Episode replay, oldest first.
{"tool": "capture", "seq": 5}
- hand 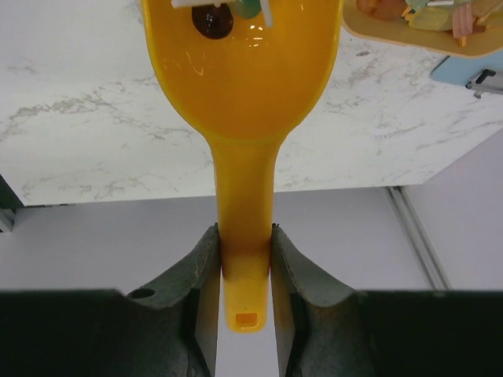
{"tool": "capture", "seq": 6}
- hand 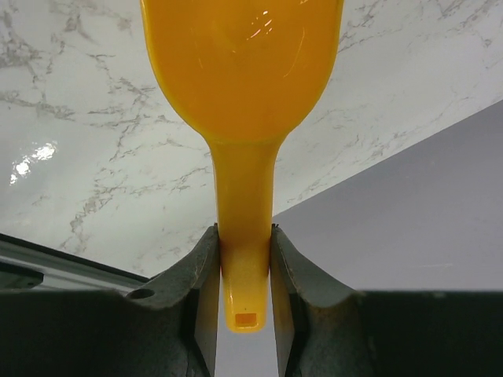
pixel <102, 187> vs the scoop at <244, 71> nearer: scoop at <244, 71>
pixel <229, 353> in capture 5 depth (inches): 17.7
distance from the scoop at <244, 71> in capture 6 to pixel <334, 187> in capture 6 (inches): 15.4
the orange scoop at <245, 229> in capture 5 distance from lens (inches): 4.9
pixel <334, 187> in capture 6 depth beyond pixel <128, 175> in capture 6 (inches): 6.6
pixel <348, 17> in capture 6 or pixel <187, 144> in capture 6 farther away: pixel <187, 144> in capture 6
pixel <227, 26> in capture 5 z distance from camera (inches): 3.7
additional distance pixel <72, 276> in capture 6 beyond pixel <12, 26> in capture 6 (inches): 9.1
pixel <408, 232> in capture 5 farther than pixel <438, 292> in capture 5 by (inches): 23.9
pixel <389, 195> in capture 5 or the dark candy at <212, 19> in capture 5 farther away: pixel <389, 195> in capture 5
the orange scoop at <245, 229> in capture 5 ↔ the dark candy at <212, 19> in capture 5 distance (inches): 3.0
